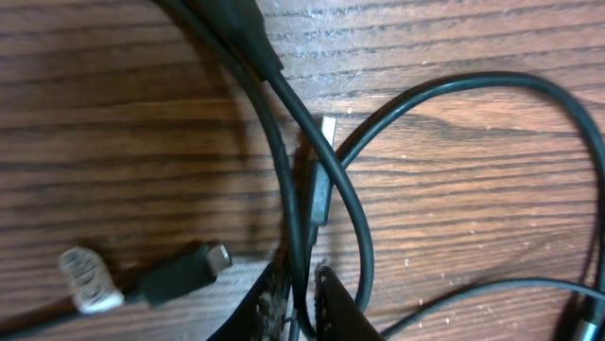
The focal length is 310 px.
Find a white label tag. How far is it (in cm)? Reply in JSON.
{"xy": [97, 296], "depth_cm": 8.8}
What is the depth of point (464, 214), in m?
0.120
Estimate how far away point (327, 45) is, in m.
0.090
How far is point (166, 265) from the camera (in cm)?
9.2
